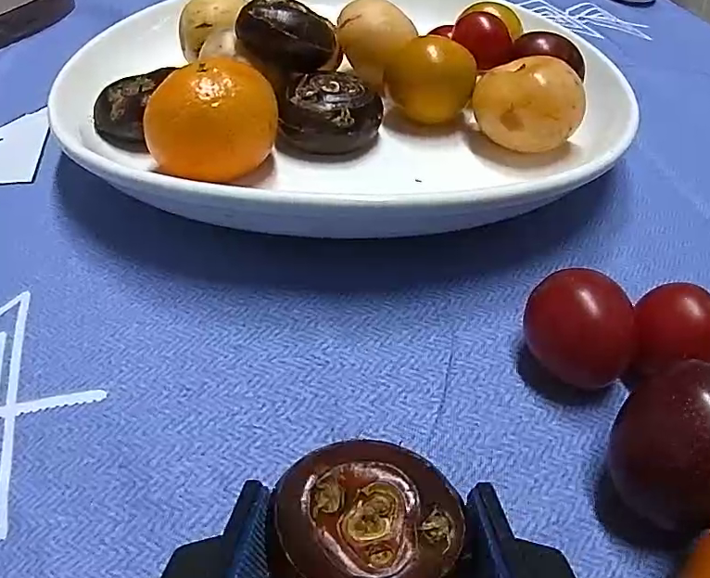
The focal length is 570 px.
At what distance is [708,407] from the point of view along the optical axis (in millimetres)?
104

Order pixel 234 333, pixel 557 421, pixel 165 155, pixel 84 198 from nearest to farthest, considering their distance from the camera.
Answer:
pixel 557 421 → pixel 234 333 → pixel 165 155 → pixel 84 198

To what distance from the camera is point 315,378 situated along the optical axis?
0.149m

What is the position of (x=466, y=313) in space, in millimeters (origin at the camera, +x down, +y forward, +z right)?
(7, 168, 33)

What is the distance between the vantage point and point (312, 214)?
15.0 cm

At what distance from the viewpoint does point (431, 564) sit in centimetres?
9.5

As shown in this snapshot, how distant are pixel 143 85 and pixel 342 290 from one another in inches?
4.97

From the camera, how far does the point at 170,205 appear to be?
162mm

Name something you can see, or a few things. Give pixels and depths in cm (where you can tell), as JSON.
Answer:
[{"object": "white oval plate", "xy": [369, 196]}, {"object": "dark water chestnut", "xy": [369, 539]}, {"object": "dark red plum", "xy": [689, 446], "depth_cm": 10.1}]

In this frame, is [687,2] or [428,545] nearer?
[428,545]

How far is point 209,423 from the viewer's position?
13.9 cm

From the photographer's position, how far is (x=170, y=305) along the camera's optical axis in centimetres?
16.8

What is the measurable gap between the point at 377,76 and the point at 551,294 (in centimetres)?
14.3

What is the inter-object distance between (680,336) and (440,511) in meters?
0.082

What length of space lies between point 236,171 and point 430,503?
13.1cm

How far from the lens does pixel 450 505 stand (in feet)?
0.338

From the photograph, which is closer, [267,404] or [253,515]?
[253,515]

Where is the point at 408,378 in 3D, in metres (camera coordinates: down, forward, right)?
(0.024, 0.151, 0.014)
